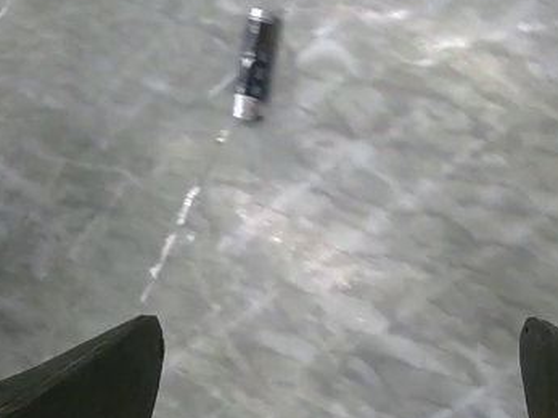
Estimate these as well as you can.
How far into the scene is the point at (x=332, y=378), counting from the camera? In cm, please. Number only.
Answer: 25.0
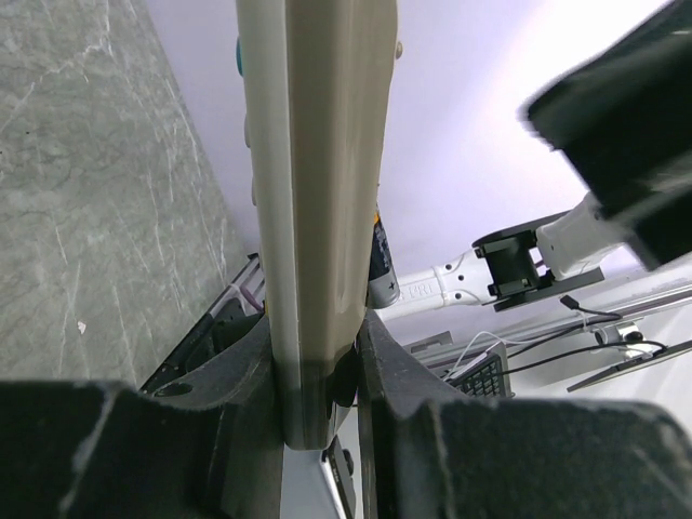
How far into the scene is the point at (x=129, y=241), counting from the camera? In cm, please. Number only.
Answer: 41.1
